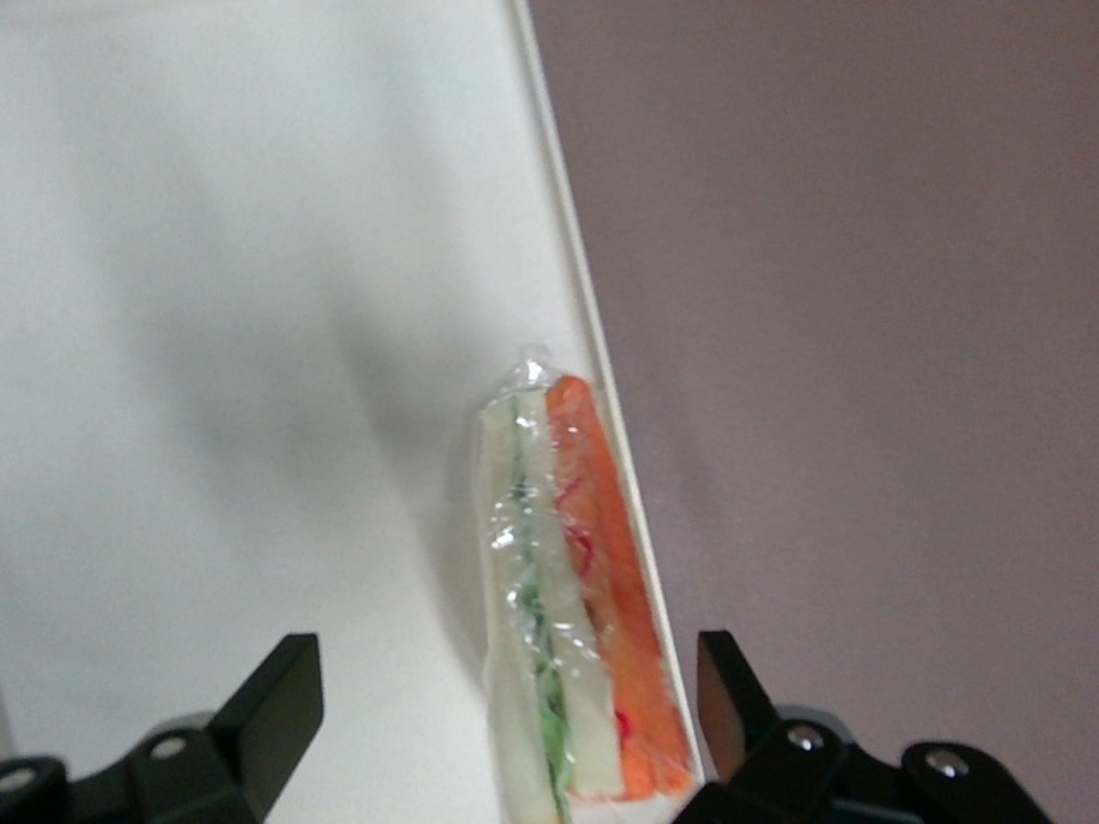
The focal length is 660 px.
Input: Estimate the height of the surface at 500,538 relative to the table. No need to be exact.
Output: 1 in
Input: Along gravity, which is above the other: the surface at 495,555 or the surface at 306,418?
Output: The surface at 495,555
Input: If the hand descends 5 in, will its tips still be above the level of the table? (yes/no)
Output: No
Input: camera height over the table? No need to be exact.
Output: 10 in
